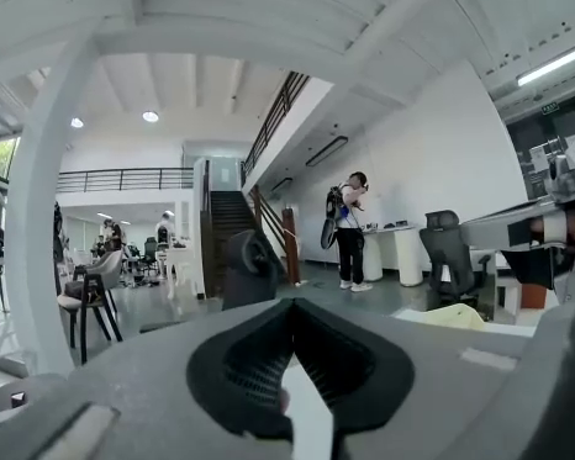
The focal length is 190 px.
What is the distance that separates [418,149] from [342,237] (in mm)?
1569

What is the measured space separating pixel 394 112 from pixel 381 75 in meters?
0.72

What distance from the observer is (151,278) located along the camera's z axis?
3296 mm

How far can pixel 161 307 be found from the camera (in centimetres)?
204.4

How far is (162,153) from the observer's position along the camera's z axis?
12.923ft

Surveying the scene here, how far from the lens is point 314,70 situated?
139.3 centimetres

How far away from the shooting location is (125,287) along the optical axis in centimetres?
281.8

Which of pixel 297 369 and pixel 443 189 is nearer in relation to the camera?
pixel 297 369

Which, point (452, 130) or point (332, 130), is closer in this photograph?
point (452, 130)

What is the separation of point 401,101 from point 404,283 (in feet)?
7.72

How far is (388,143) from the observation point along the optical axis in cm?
241.6

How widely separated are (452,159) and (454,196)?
1.432 ft

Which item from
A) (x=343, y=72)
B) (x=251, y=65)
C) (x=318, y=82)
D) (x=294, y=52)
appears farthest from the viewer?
(x=251, y=65)

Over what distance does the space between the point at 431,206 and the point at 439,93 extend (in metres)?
1.46

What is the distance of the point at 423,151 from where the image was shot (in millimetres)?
1949

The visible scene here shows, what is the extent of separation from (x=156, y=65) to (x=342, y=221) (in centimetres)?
402.1

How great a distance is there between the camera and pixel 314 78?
1.86 m

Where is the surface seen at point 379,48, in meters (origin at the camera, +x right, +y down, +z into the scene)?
(0.954, -1.824, 1.257)

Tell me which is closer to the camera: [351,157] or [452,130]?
[452,130]

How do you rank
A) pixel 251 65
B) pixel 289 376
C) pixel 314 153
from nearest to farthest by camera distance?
pixel 289 376 → pixel 251 65 → pixel 314 153

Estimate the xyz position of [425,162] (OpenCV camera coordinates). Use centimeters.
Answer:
(177.3, -83.2, 196.2)

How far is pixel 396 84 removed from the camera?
1764 millimetres

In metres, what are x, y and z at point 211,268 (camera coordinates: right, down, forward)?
(-1.123, 0.584, 2.657)
